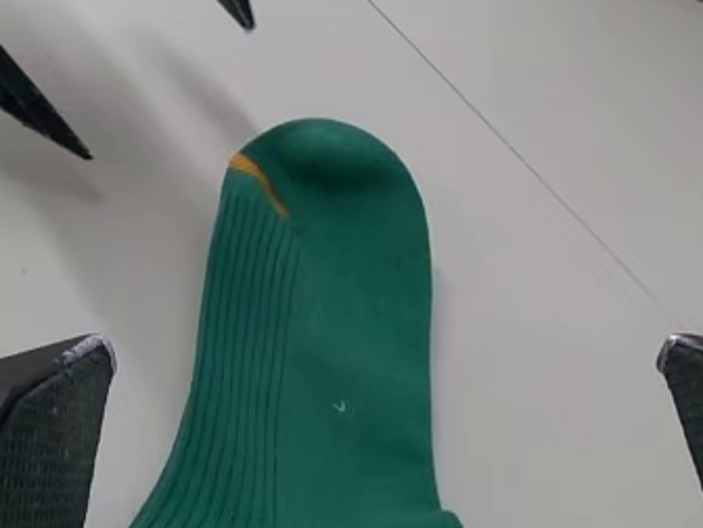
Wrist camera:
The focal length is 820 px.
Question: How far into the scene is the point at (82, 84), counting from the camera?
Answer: The picture puts the point at (82, 84) at a depth of 0.338 metres.

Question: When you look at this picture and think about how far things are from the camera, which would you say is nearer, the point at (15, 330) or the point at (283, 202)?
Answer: Between the point at (15, 330) and the point at (283, 202), the one more in the foreground is the point at (15, 330).

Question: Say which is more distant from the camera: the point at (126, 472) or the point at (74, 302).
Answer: Of the point at (126, 472) and the point at (74, 302), the one sitting further away is the point at (74, 302).

